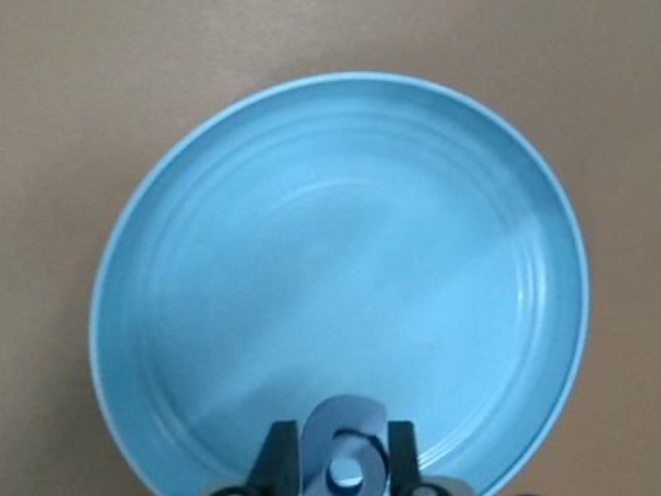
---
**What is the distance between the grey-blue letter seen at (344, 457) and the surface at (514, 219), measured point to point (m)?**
0.134

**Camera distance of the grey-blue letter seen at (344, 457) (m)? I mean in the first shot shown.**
0.144

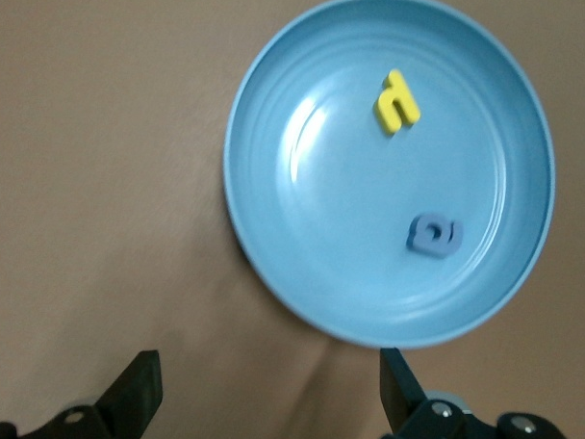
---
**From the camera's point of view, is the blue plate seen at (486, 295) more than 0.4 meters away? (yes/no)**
No

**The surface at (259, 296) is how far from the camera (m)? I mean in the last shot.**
0.209

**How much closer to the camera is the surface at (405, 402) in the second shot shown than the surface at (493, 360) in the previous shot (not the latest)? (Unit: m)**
0.136

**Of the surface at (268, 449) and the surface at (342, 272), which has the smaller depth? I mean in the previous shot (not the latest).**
surface at (268, 449)

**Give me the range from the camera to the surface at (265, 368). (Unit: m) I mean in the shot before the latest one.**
0.235

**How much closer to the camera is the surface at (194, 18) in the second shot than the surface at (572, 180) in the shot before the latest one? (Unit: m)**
0.036

